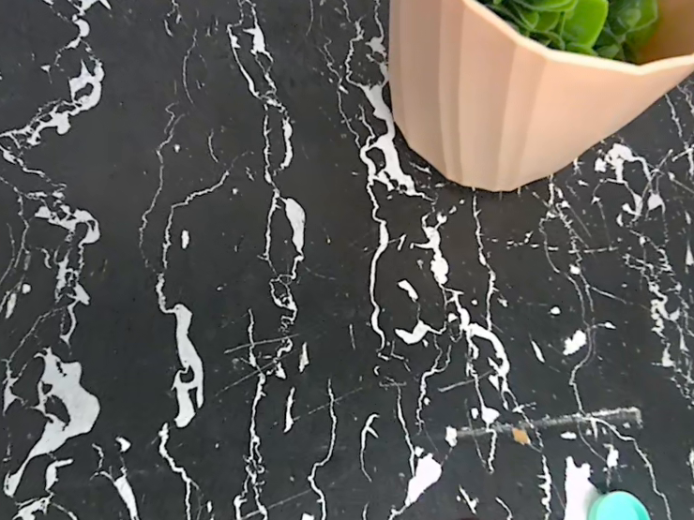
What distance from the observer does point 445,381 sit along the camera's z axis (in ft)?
0.952

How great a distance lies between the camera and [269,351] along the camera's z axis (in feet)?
0.936

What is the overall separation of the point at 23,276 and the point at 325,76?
0.174 metres

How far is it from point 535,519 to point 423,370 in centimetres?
7.8

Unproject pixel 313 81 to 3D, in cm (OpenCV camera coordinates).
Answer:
(-1.8, -8.7, 33.4)

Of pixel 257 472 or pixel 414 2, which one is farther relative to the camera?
pixel 257 472

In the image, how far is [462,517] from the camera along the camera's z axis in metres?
0.271

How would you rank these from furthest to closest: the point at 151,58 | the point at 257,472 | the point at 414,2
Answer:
1. the point at 151,58
2. the point at 257,472
3. the point at 414,2

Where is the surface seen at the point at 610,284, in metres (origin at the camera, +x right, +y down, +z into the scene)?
(0.132, 0.012, 0.317)

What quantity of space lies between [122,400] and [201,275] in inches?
2.45

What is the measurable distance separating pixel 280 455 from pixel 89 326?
10.0cm

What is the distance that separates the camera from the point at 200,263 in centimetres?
29.4

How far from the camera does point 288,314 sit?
0.292 meters

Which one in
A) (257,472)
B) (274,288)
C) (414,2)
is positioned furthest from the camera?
(274,288)

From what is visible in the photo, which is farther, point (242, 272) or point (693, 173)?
point (693, 173)

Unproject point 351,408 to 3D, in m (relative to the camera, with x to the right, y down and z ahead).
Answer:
(0.001, 0.063, 0.281)

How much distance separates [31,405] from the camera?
26.5 cm

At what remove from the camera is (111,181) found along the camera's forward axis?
0.302 meters

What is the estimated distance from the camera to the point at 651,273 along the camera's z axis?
1.056ft

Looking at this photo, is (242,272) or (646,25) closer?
(646,25)

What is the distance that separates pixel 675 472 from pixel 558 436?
0.189ft

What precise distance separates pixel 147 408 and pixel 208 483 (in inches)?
1.60

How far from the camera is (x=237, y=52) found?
334 millimetres
